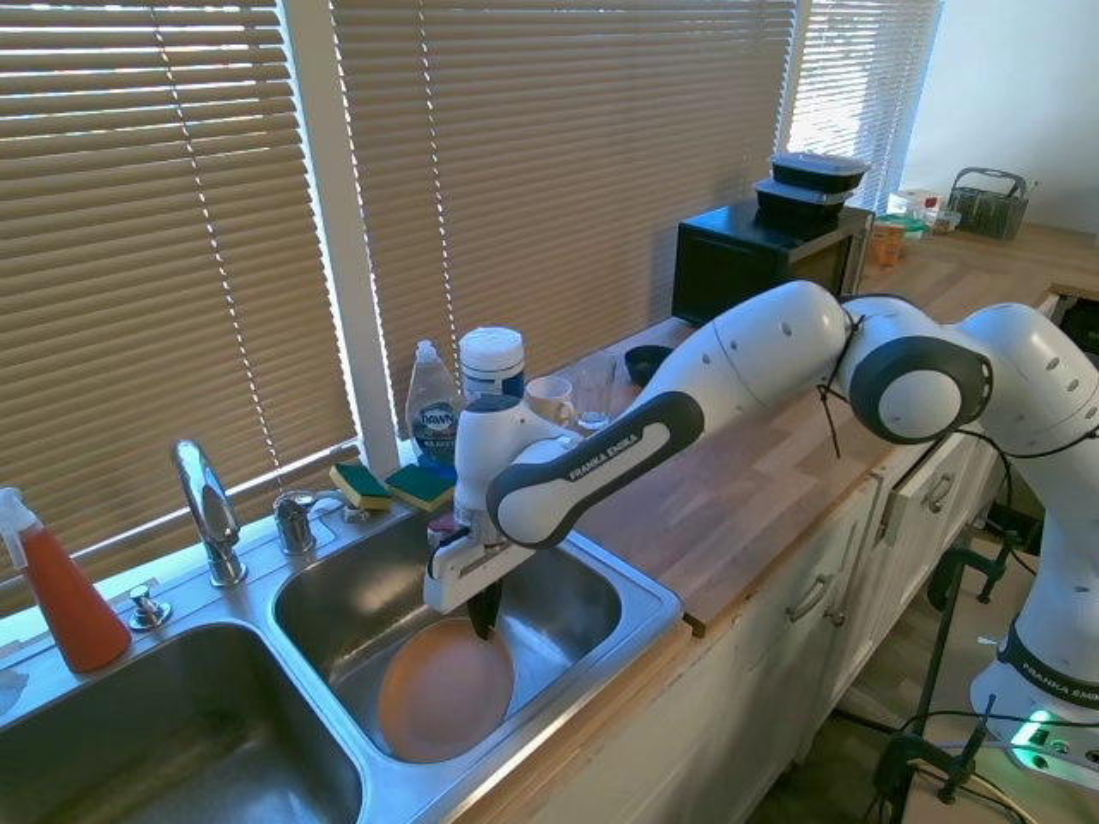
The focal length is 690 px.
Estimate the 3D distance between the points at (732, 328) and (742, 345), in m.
0.023
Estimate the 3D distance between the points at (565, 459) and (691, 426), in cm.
13.7
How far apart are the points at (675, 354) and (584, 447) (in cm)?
14.1
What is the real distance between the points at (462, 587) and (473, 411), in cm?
22.6
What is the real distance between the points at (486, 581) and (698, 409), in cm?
38.3
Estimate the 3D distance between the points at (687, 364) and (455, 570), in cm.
37.8
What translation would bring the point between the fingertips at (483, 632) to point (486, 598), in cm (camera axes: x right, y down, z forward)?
0.8, -5.8, -3.7
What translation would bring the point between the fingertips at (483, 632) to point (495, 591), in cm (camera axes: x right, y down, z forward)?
1.9, -6.4, -2.4
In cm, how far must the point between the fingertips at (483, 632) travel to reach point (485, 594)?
7.8
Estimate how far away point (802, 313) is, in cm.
68.0
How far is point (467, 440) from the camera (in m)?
0.828
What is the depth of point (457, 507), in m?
0.871
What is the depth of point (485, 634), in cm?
95.2
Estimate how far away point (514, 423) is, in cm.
82.5
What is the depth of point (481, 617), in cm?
93.7
